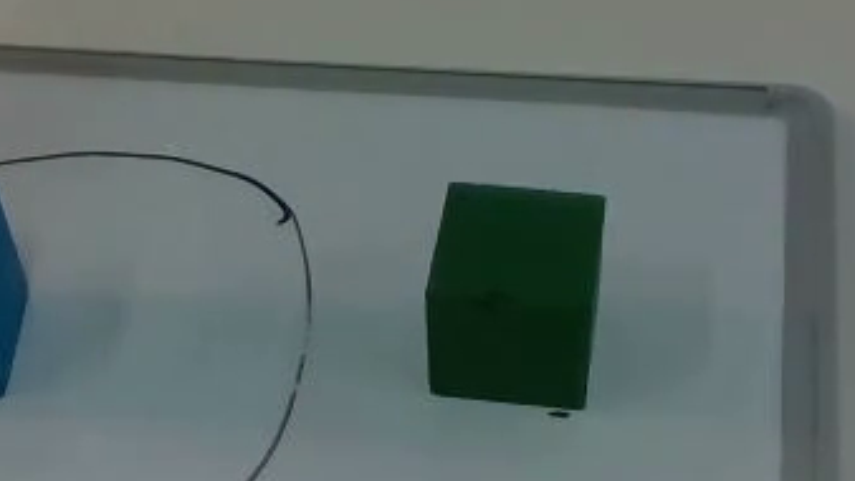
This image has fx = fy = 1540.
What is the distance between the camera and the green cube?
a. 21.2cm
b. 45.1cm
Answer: b
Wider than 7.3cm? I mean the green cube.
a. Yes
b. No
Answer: b
